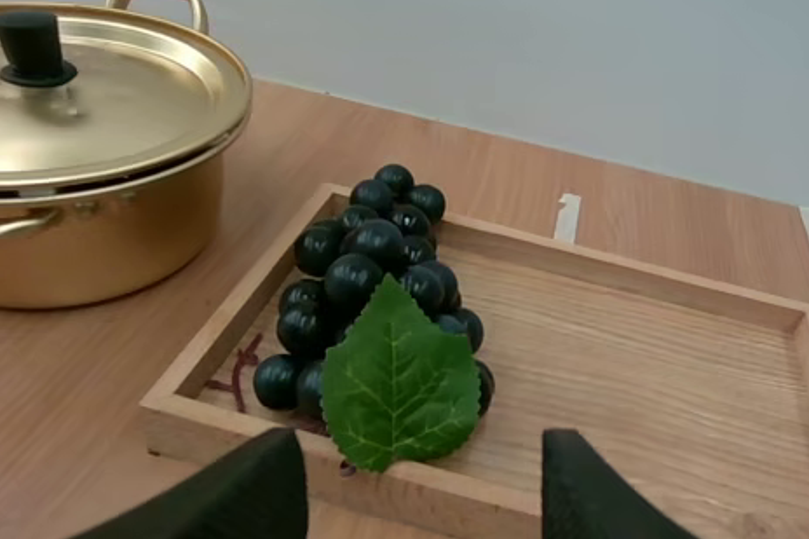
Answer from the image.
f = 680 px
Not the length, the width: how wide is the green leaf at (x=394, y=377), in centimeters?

Roughly 5.4 cm.

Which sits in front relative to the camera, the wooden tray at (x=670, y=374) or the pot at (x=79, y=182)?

The pot.

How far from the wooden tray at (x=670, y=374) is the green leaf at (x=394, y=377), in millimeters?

Roughly 139 mm.

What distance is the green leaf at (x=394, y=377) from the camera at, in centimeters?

Roughly 22.1 cm.

